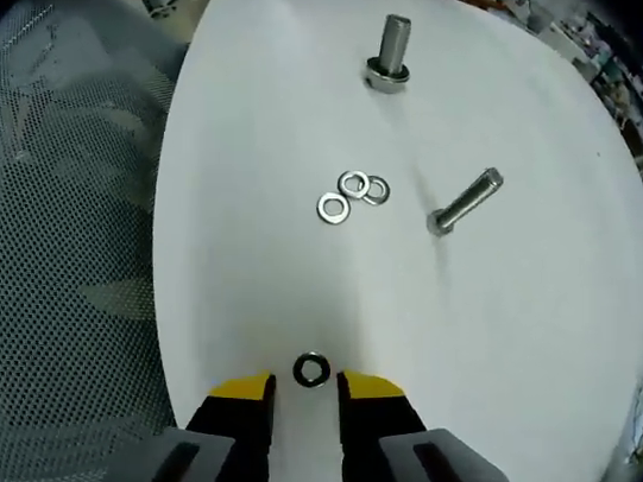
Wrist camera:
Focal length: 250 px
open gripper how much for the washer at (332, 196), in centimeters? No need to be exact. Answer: roughly 2 cm
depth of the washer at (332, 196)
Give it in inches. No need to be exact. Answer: roughly 6 in
